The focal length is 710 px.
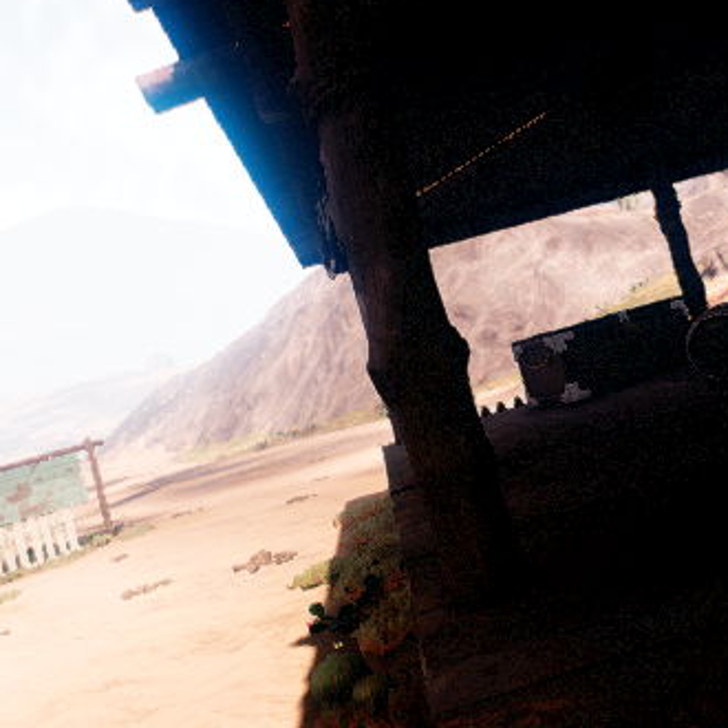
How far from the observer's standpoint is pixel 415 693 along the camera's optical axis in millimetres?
4053

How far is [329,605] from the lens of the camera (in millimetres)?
6529

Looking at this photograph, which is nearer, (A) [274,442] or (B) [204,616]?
(B) [204,616]

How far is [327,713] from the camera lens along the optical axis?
4.13m

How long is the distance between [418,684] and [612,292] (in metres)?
36.3

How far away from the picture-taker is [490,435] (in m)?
7.23

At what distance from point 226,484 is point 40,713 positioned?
1703 centimetres

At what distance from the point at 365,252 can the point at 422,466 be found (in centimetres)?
78

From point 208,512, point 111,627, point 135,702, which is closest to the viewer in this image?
point 135,702

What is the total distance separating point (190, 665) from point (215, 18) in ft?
16.3

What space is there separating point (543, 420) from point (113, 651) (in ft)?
15.8

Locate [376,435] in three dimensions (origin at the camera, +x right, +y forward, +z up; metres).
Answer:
(0.50, 25.20, -2.50)

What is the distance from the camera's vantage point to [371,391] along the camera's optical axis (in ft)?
137

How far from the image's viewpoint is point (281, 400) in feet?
178

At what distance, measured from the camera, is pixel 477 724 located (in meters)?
1.72

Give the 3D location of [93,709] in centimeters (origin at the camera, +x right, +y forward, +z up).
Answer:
(-204, 569, -262)

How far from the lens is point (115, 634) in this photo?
786 cm

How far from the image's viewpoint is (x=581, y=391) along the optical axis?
7.95 metres

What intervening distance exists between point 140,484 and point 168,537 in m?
26.5

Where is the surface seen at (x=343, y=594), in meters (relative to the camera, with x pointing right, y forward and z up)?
(-0.17, 6.49, -2.05)

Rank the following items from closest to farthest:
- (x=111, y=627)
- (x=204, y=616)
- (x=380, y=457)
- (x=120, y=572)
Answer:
(x=204, y=616)
(x=111, y=627)
(x=120, y=572)
(x=380, y=457)

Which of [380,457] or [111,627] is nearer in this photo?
[111,627]
